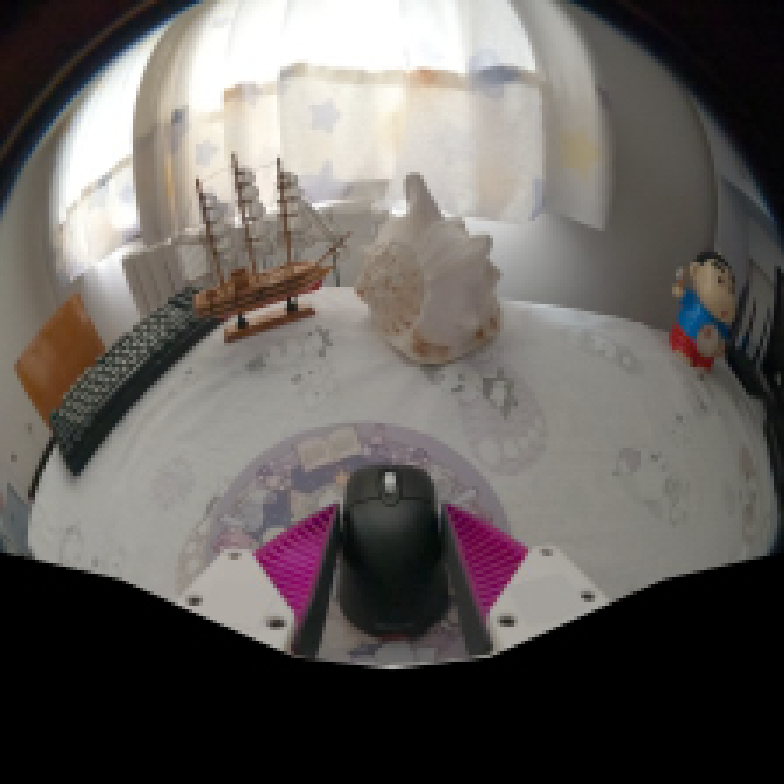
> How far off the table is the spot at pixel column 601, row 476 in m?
0.000 metres
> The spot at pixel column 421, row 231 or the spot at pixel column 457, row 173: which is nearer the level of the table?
the spot at pixel column 421, row 231
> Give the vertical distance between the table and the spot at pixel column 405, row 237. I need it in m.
0.117 metres
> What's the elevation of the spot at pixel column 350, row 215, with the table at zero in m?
0.087 metres
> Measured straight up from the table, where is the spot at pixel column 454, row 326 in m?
0.040 metres
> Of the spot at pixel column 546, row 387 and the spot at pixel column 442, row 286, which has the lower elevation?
the spot at pixel column 546, row 387
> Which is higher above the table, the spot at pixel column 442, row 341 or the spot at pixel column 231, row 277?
the spot at pixel column 231, row 277
